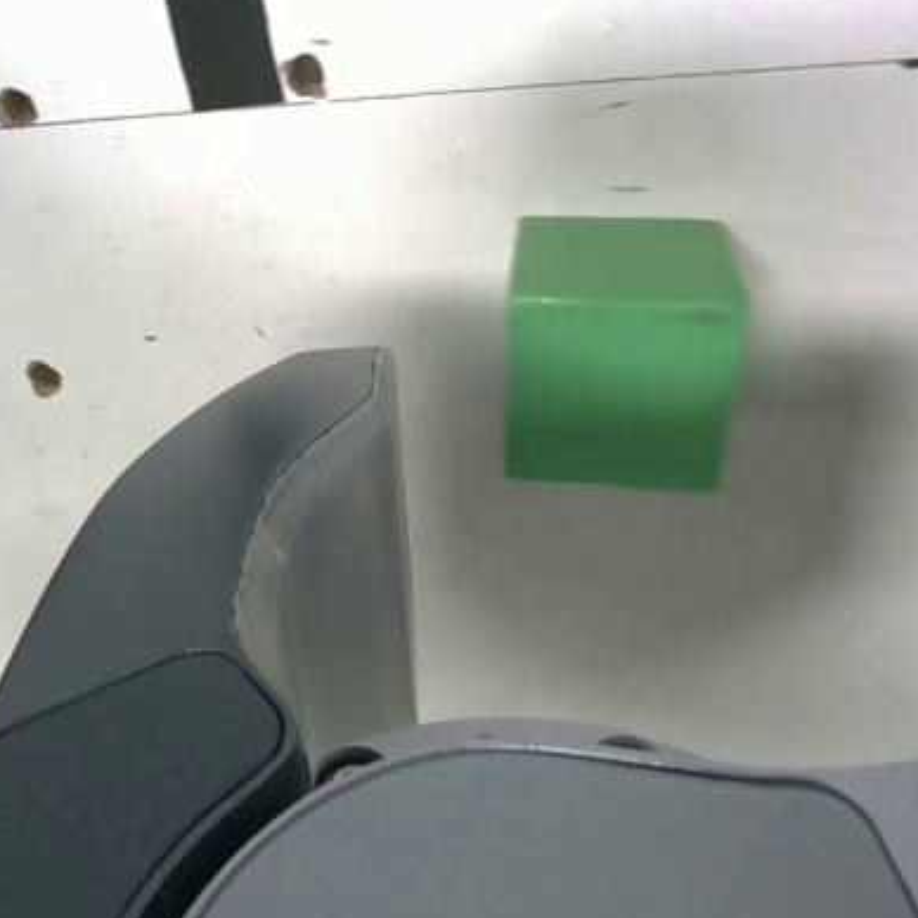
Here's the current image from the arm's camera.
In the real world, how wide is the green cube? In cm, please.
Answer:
about 3.9 cm
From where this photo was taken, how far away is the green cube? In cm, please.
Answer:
about 15.7 cm
